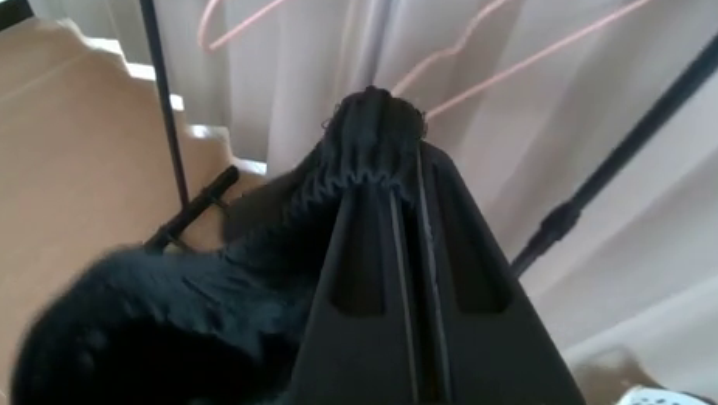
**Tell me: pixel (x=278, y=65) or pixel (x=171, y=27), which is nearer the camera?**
pixel (x=278, y=65)

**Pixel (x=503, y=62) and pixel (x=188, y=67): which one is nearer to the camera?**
pixel (x=503, y=62)

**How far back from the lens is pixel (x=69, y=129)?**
approximately 1.54 metres

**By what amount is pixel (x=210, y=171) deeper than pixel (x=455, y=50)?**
approximately 0.73 metres

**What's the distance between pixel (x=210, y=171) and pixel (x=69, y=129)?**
approximately 0.46 metres

